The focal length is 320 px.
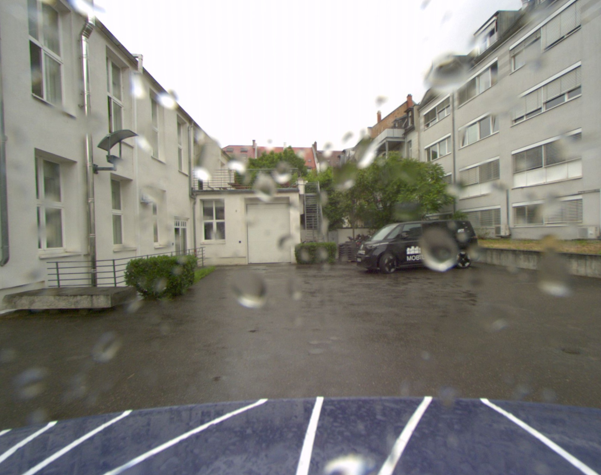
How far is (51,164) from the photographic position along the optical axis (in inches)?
333

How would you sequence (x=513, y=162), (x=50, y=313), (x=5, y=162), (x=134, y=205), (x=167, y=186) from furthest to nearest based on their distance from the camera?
(x=513, y=162), (x=167, y=186), (x=134, y=205), (x=5, y=162), (x=50, y=313)

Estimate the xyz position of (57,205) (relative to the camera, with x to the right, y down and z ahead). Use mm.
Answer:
(-6207, -816, 8671)

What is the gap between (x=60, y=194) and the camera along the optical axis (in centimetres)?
876

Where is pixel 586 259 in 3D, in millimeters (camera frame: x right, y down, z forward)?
(8089, 610, 8506)

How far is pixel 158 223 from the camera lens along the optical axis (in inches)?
565

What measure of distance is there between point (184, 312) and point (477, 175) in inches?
842

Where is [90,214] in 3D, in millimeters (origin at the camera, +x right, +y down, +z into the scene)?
(-5622, -631, 9050)

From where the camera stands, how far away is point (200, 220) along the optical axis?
17577mm

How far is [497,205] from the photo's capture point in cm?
1946

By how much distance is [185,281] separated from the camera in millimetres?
8353

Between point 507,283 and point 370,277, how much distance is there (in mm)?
4423

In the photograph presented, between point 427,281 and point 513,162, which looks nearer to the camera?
point 427,281

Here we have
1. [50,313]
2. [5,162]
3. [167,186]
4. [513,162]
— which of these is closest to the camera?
[50,313]

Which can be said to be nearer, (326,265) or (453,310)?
(453,310)

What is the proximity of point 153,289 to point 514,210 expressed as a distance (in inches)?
762

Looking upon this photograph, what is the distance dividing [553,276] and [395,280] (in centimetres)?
487

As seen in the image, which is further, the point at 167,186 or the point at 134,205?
the point at 167,186

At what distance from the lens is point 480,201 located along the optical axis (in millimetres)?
21070

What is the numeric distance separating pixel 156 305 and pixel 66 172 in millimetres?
4262

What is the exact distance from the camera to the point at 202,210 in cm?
1787

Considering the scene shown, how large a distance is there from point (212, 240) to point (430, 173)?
16582mm

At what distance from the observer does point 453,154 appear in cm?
2401
